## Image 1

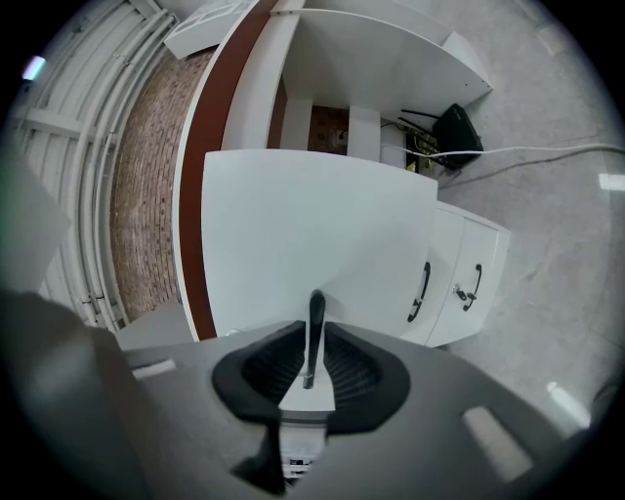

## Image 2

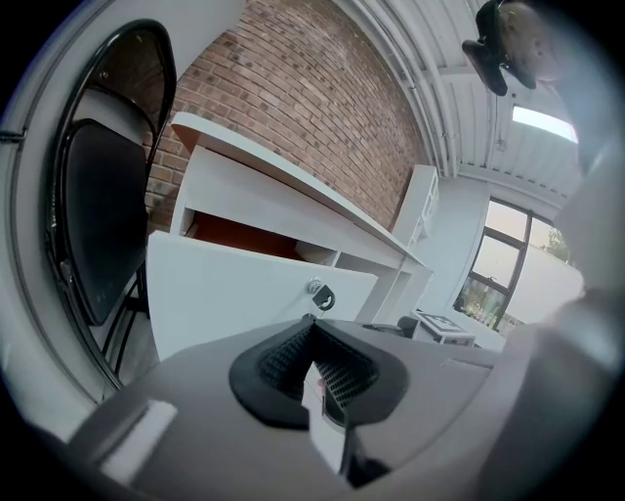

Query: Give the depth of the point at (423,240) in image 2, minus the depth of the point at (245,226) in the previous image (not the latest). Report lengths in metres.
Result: 2.200 metres
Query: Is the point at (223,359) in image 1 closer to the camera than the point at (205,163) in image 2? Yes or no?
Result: Yes
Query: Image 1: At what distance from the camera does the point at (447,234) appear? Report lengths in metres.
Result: 0.205 metres
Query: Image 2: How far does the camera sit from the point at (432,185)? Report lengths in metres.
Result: 1.387 metres
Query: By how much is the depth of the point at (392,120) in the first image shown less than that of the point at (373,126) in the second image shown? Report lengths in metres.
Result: 0.416 metres
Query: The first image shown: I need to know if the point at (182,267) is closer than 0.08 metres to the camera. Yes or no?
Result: No
